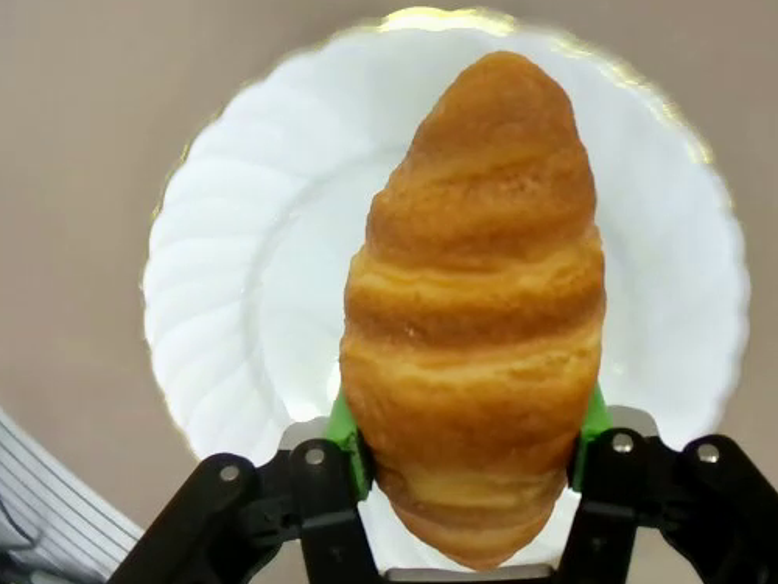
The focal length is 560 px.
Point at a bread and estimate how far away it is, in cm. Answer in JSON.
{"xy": [475, 290], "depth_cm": 10.2}
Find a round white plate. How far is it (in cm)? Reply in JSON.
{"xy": [257, 229], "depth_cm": 18.4}
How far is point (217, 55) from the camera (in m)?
0.177
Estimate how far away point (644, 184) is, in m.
0.172
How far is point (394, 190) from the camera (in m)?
0.110
